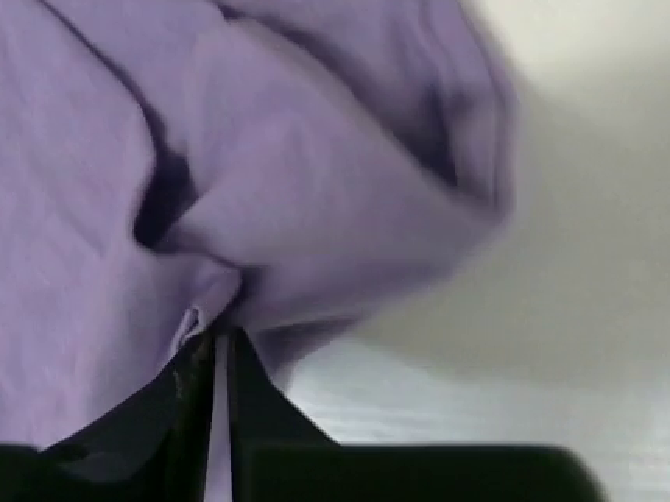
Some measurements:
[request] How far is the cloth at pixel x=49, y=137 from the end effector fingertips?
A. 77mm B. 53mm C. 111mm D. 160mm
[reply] A.
